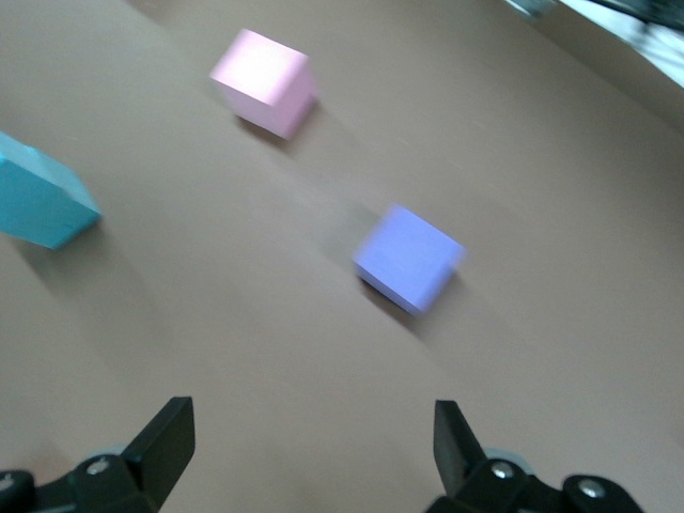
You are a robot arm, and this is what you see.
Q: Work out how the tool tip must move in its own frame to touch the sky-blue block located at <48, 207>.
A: left by 25.6 centimeters; up by 8.1 centimeters; forward by 22.2 centimeters
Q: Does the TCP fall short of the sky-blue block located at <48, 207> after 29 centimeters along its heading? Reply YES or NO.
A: NO
